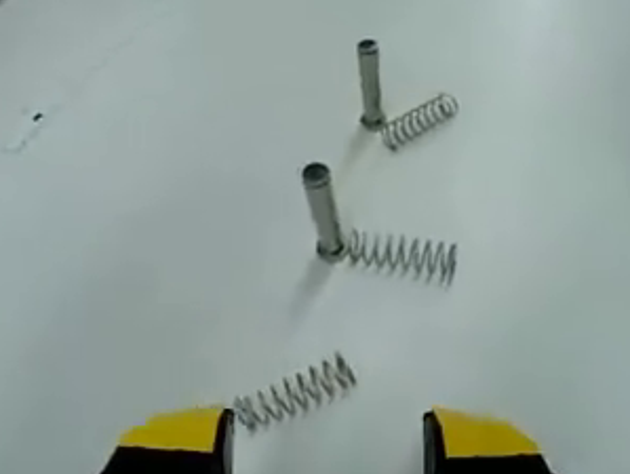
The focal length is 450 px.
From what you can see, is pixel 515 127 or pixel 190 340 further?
pixel 515 127

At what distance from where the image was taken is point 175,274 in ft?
0.763

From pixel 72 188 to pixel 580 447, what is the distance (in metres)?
0.341

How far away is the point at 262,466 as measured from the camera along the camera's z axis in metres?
0.171

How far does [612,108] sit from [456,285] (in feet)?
0.602

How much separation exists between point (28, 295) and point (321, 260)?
0.189m

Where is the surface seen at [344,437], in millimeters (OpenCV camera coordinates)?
(12, 84, 173)

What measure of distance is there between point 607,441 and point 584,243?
10.2 cm

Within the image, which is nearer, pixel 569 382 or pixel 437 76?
pixel 569 382

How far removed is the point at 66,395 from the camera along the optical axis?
20.1 centimetres

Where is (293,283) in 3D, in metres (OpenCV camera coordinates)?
(-0.010, 0.023, 0.218)

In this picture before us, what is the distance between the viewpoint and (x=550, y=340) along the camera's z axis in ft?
0.585

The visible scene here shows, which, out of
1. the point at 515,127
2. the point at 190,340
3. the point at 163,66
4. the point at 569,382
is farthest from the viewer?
the point at 163,66

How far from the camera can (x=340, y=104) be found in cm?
28.7

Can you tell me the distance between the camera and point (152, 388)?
0.650 feet

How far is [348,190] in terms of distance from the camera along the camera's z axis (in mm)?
246

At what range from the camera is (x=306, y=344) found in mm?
200

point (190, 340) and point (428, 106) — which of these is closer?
point (190, 340)

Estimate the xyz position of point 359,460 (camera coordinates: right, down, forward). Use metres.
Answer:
(0.017, 0.092, 0.167)

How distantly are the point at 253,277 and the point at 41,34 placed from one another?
53.5cm

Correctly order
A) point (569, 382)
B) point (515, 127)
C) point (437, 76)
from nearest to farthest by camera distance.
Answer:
point (569, 382), point (515, 127), point (437, 76)

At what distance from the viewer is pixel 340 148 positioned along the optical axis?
0.264 metres

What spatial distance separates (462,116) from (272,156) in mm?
122
